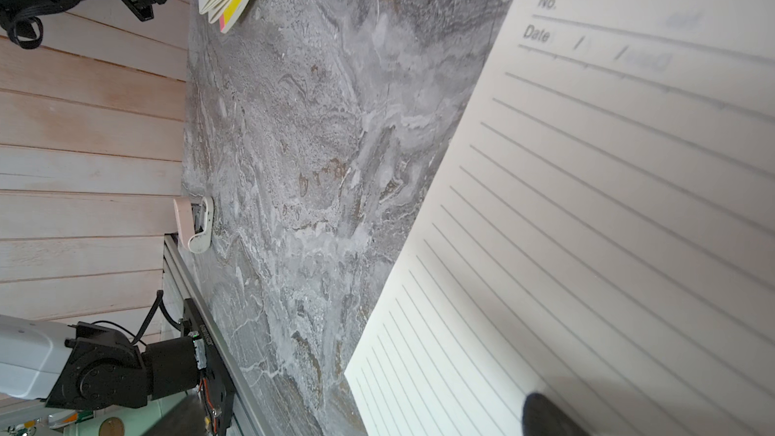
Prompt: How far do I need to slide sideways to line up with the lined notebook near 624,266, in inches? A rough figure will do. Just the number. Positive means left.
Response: -3

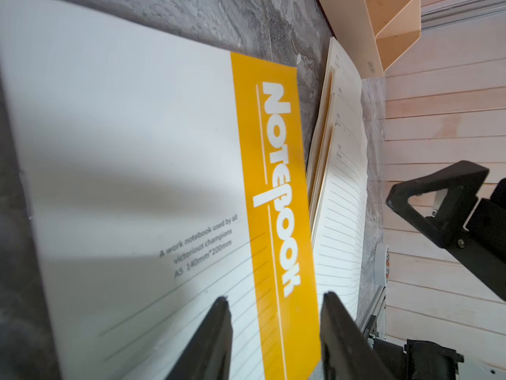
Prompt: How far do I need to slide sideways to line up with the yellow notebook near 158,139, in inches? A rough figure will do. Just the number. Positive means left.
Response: +2

